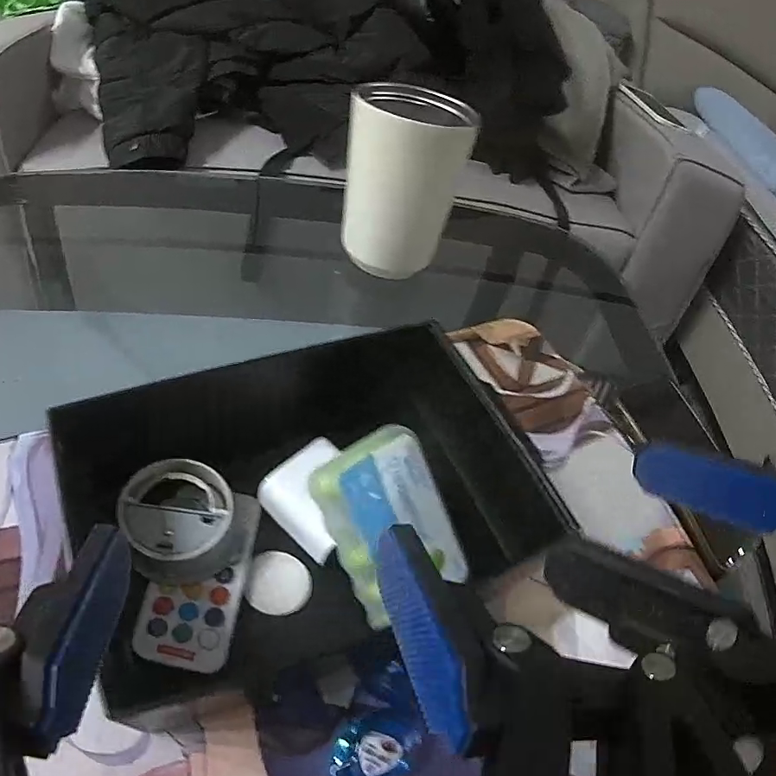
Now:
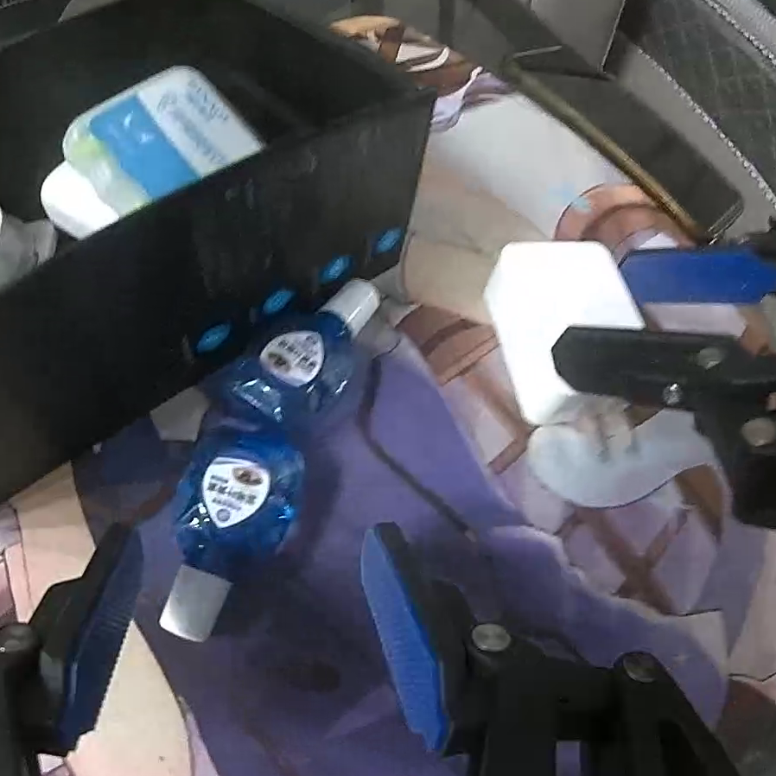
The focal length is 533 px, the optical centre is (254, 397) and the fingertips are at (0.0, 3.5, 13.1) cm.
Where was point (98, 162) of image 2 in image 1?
[334, 504]
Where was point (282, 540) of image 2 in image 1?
out of view
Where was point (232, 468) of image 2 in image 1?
[379, 740]
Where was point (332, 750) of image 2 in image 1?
out of view
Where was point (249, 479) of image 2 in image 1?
[389, 748]
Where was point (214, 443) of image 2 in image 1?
[369, 720]
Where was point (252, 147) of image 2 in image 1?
[443, 520]
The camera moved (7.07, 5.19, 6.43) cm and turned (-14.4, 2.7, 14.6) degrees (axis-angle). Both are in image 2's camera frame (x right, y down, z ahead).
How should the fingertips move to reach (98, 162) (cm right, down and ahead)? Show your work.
In image 1: (334, 504)
Lens distortion: too large to triangulate
Depth by eye: about 13.8 cm
Right of the camera: about -4.5 cm
Down from the camera: about -6.8 cm
From the fingertips = (right, down, depth) - fingertips = (-4.5, -6.8, 13.8) - (0.0, 3.5, 13.1) = (-4.5, -10.3, 0.7) cm
Would closing now pinch that exact spot? no
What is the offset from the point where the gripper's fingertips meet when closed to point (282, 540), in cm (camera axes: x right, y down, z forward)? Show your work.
In image 1: out of view, so can't triangulate
Depth by eye: about 13.1 cm
Right of the camera = (x - centre x) * depth / focal length = (282 - 254) * 13.1 / 533 = 0.7 cm
Down from the camera = (y - centre y) * depth / focal length = (540 - 397) * 13.1 / 533 = 3.5 cm
From the fingertips = (right, down, depth) - fingertips = (0.7, 3.5, 13.1) - (0.0, 3.5, 13.1) = (0.7, 0.0, 0.0) cm
Would closing now pinch that exact spot? yes
